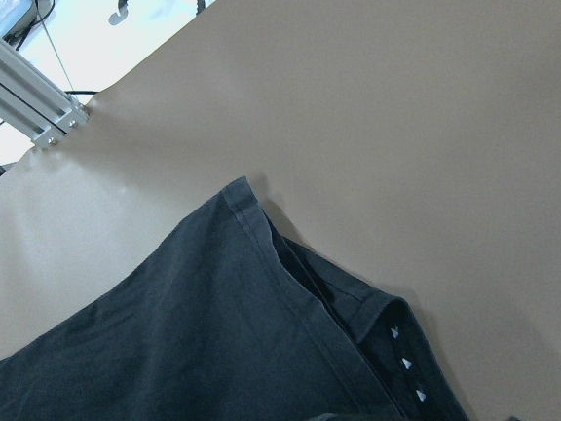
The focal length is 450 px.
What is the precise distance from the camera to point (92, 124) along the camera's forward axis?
1.783ft

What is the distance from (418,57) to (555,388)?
0.280m

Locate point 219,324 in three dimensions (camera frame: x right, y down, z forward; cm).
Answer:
(-4.7, 8.9, 35.2)

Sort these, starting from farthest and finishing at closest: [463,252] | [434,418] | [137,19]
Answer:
[137,19] > [463,252] > [434,418]

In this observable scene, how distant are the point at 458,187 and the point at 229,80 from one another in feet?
0.899

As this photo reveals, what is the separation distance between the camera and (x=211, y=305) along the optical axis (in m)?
0.361

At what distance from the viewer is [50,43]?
32.89 inches

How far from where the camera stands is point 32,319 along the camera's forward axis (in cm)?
45.6

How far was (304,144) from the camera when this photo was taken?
0.411m

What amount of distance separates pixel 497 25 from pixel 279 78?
0.203 m

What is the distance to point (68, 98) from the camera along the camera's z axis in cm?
52.8

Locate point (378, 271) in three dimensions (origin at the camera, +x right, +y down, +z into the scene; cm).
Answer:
(7.2, 4.5, 33.3)

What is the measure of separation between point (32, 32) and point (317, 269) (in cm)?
84.4

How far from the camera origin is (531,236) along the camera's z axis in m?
0.299

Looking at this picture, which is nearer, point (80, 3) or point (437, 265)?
point (437, 265)

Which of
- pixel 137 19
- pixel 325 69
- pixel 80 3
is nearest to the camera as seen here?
pixel 325 69

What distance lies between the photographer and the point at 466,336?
291mm

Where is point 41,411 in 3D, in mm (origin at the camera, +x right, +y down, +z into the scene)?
(-199, 167, 375)

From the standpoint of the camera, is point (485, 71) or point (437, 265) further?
point (485, 71)

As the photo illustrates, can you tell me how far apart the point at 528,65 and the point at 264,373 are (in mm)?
311

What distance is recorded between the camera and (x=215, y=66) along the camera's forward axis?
1.667 feet

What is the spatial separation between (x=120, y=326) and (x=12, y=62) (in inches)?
11.89

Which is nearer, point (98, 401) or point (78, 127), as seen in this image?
point (98, 401)
